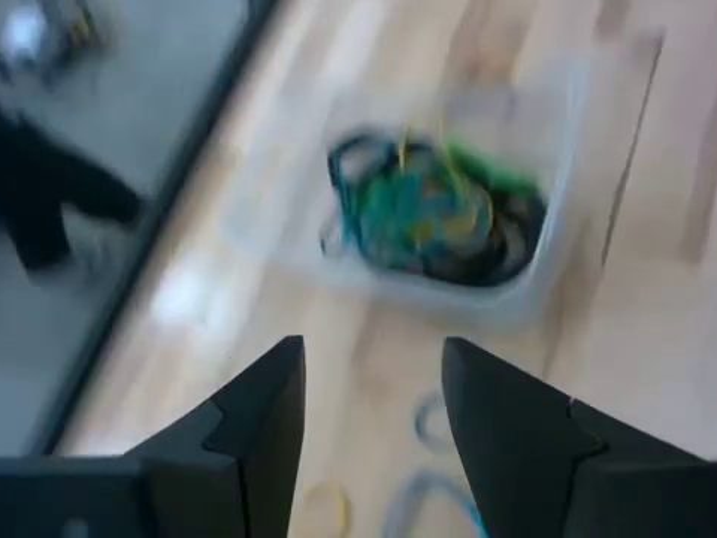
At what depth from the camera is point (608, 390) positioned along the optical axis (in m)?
0.257

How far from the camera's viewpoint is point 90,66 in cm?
257.7

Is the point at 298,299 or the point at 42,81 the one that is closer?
the point at 298,299

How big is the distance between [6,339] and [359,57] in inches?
83.90

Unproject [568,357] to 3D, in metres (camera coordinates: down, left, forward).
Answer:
(0.049, -0.115, 0.271)

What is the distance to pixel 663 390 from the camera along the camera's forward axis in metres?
0.247

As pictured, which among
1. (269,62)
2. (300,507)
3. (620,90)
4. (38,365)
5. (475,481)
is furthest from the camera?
(38,365)

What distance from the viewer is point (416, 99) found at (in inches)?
15.25

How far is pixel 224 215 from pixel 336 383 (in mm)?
194

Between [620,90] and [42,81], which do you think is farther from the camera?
[42,81]

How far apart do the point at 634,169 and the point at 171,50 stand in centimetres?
244.9

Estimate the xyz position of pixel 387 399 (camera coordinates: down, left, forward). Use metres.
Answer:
(0.081, -0.018, 0.302)

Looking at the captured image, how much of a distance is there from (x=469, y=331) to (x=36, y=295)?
2.176 m

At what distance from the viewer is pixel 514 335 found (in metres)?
0.287

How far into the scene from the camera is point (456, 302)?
1.010ft

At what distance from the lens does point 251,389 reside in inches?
3.04

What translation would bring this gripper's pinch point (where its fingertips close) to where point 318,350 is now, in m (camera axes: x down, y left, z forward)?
(0.037, 0.032, 0.226)

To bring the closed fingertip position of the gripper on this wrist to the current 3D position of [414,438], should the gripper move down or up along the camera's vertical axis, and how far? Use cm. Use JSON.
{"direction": "down", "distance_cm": 8.0}

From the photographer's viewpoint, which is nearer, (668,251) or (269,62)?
(668,251)

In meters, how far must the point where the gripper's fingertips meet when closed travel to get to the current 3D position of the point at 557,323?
0.202

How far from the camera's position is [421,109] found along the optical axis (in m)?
0.380

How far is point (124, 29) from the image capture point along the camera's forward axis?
8.413ft

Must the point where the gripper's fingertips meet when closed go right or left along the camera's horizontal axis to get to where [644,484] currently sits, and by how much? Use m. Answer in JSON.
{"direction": "right", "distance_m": 0.024}

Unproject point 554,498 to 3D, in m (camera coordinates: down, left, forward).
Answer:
(0.030, -0.026, 0.064)

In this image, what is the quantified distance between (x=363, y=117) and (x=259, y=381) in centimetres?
35.4

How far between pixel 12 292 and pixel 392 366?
2.309m

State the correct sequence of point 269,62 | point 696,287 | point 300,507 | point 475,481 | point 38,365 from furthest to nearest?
point 38,365 > point 269,62 > point 300,507 > point 696,287 > point 475,481
